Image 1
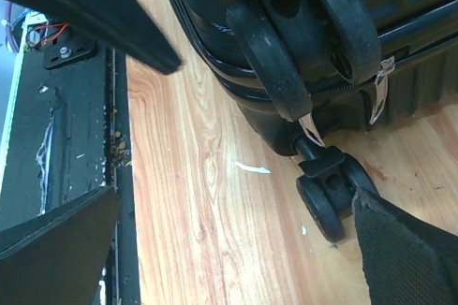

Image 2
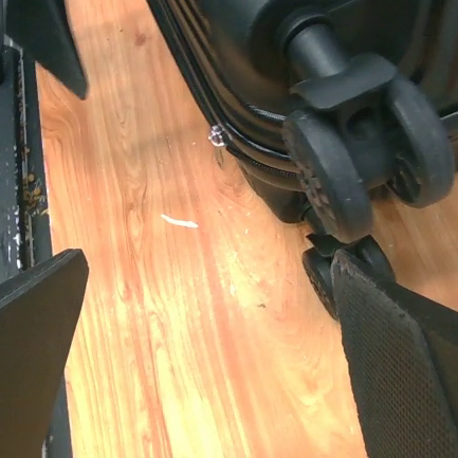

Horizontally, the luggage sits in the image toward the right.
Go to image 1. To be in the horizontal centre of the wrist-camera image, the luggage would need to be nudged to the left.
